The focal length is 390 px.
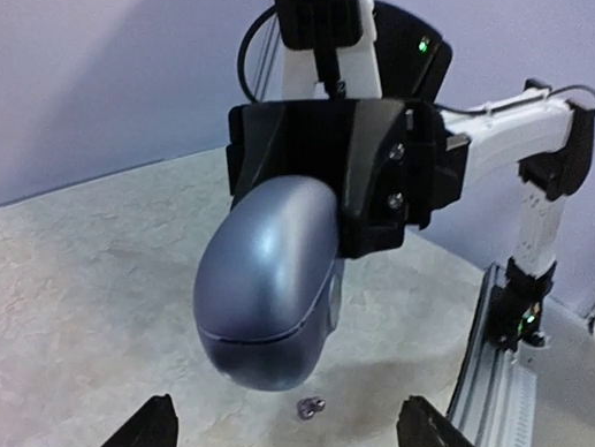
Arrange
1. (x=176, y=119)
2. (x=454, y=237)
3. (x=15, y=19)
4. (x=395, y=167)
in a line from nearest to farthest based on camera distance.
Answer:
(x=395, y=167) < (x=15, y=19) < (x=176, y=119) < (x=454, y=237)

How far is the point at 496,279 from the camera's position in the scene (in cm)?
79.3

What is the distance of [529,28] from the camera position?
65.2 centimetres

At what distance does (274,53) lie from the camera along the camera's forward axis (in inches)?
38.39

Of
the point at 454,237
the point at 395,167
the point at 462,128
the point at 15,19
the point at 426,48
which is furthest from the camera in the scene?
the point at 454,237

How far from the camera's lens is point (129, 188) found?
2.233ft

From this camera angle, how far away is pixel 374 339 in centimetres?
53.2

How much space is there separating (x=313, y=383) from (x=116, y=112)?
58.7 cm

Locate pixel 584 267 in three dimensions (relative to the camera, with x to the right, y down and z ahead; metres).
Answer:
(0.655, 0.103, 0.729)

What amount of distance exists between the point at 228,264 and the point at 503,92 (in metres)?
0.845

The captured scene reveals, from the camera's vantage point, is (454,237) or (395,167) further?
(454,237)

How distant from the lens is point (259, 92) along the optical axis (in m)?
1.028

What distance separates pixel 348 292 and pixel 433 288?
0.609ft

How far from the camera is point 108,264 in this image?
49.8cm

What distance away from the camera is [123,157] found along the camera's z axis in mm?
740

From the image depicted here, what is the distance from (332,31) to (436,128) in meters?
0.069

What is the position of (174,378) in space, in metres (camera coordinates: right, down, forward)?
(-0.132, 0.167, 0.386)

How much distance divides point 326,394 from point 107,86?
24.20 inches

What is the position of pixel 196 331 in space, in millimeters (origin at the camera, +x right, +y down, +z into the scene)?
(-122, 130, 452)

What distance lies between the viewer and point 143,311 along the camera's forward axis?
45.0 centimetres

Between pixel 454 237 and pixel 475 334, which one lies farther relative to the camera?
pixel 454 237

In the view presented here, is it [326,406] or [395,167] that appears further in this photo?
[326,406]

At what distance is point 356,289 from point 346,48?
1.629ft
